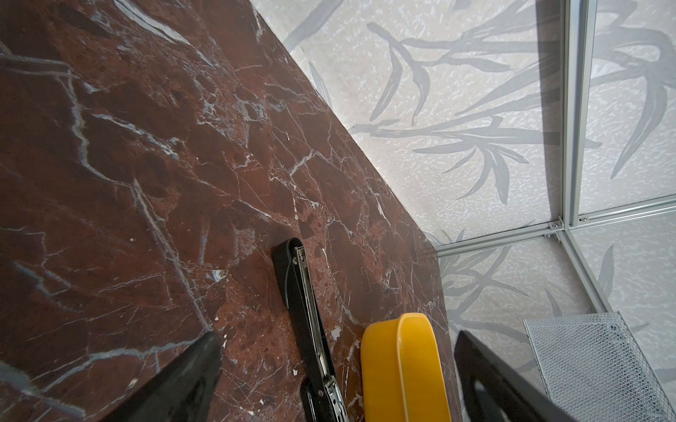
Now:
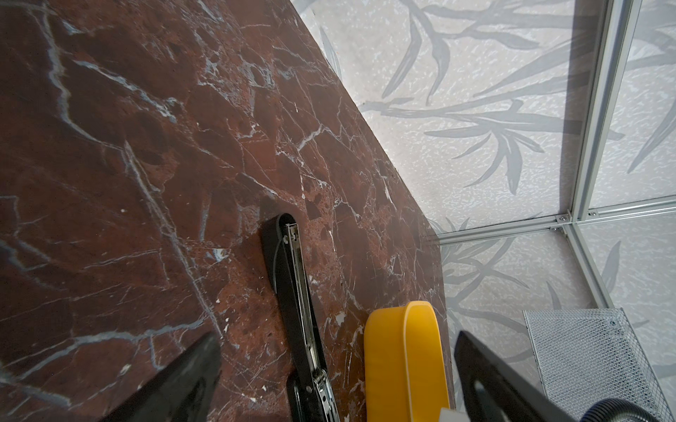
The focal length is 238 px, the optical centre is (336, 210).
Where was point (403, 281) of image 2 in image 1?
[400, 294]
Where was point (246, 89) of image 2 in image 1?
[241, 123]
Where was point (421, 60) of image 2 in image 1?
[404, 85]
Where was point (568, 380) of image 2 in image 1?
[575, 389]
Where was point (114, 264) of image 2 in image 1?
[124, 287]
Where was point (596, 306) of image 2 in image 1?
[595, 311]
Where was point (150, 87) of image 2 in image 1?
[156, 130]
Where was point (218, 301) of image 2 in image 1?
[216, 318]
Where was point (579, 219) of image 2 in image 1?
[571, 225]
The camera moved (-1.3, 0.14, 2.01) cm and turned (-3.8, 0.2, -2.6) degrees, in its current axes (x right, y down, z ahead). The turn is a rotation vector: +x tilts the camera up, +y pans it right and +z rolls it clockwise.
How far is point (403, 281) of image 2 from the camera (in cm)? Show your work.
In image 1: (400, 294)
Lens distortion: small
Without the rotation = (400, 294) rotated by (3.8, -0.2, 2.6) degrees = (394, 279)
Parallax in x = 394 − 403 = -9 px, too small to triangulate
Estimated depth ≈ 49.8 cm
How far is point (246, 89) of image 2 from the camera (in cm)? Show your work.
In image 1: (241, 123)
Lens distortion: small, but non-square pixels can throw off triangulation
Estimated depth ≈ 24.6 cm
